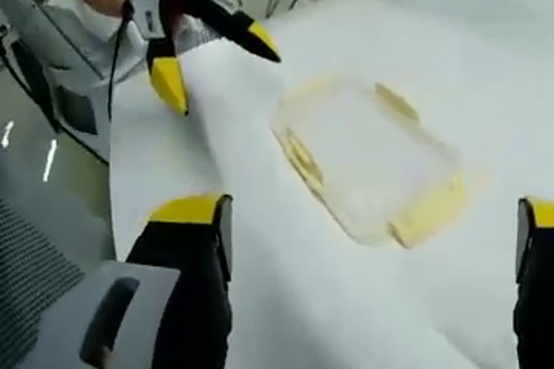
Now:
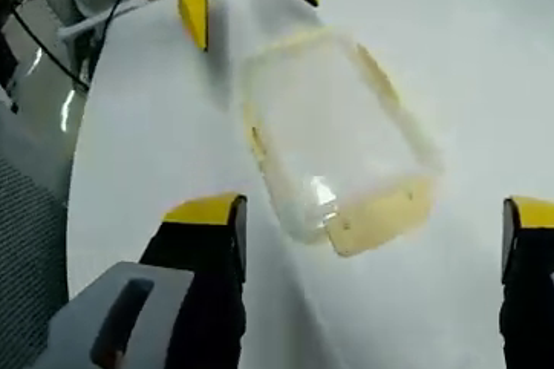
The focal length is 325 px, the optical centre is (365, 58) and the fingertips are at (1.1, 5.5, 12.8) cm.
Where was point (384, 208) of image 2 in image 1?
[434, 202]
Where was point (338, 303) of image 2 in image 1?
[410, 292]
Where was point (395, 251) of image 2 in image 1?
[451, 235]
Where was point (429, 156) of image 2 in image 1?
[457, 157]
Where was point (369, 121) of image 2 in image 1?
[399, 138]
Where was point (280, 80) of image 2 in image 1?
[311, 116]
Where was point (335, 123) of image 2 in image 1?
[371, 144]
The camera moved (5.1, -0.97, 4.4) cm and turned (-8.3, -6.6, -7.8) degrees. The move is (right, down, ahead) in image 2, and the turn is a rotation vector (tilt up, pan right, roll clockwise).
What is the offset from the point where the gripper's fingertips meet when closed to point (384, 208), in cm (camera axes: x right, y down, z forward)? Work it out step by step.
Same point in image 1: (434, 202)
Lens distortion: large, but it has little effect on this depth
With the camera's turn undone = (434, 202) rotated by (8.3, 6.6, 7.8) degrees = (453, 162)
Disparity in x = 453 - 384 = 69 px
Pixels from centre = 453 - 365 = 88 px
Depth = (focal length * move right - pixels from centre * move ahead) / disparity = (325 * 5.1 - 88 * 4.4) / 69 = (1657.5 - 387.2) / 69 = 1270.3 / 69 = 18.4 cm
Right of the camera: about 1.1 cm
Down from the camera: about 9.2 cm
From the fingertips = (right, down, depth) - fingertips = (1.1, 9.2, 18.4) - (1.1, 5.5, 12.8) = (0.0, 3.7, 5.6) cm
If I closed now, would that point be between the fingertips? no
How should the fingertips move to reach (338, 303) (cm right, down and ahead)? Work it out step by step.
Same point in image 1: (410, 292)
Lens distortion: too large to triangulate
Depth by eye: about 13.7 cm
Right of the camera: about -1.4 cm
Down from the camera: about 13.1 cm
From the fingertips = (right, down, depth) - fingertips = (-1.4, 13.1, 13.7) - (1.1, 5.5, 12.8) = (-2.5, 7.6, 0.9) cm
If I closed now, would that point be between the fingertips? no
